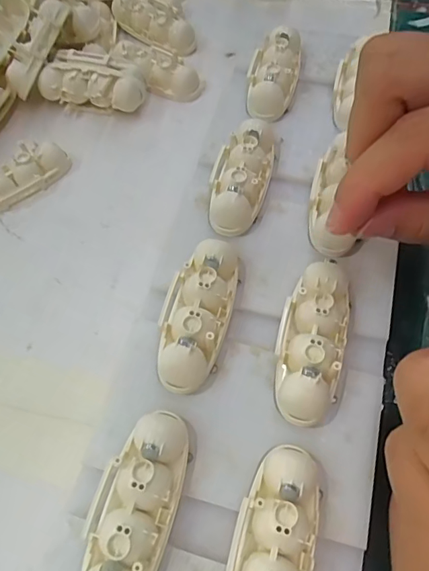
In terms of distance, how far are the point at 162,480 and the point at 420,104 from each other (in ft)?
0.474

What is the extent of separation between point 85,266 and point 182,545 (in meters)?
0.133

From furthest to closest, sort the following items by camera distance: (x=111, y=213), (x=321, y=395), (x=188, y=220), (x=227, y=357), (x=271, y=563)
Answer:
(x=111, y=213) > (x=188, y=220) > (x=227, y=357) > (x=321, y=395) > (x=271, y=563)

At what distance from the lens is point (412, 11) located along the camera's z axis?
308mm

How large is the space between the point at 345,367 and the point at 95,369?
0.106m

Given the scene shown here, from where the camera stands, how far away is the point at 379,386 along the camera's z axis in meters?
0.170

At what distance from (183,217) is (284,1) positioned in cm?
20.7

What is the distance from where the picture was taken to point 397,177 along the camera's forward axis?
0.456 feet

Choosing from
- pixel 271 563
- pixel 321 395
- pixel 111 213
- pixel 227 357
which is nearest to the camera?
pixel 271 563

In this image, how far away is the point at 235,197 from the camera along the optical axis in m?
0.198

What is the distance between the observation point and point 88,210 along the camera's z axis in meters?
0.243

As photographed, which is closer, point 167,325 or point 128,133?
point 167,325

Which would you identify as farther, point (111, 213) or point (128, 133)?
point (128, 133)

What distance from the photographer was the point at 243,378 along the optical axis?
6.86 inches

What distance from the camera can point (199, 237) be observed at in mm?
210

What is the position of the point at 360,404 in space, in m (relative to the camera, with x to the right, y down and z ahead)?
(0.054, 0.044, 0.167)

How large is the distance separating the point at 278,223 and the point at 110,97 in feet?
0.427

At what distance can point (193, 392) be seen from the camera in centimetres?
17.3

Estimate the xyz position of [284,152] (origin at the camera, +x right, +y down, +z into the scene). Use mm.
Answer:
(35, -67, 229)

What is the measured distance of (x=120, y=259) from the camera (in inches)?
8.96

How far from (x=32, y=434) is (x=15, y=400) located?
0.71 inches

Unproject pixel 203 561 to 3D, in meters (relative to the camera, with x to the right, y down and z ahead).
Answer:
(-0.004, 0.089, 0.147)
